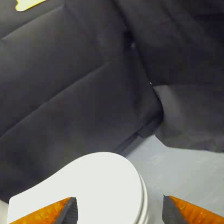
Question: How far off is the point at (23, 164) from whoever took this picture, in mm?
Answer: around 750 millimeters

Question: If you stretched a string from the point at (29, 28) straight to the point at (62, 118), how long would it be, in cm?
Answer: around 46.3 centimeters

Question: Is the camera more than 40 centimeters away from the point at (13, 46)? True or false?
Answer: true

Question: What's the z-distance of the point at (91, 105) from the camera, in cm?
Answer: around 79.0 centimeters

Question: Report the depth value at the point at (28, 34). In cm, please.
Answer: around 60.4 centimeters

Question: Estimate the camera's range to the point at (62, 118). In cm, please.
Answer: around 75.4 centimeters

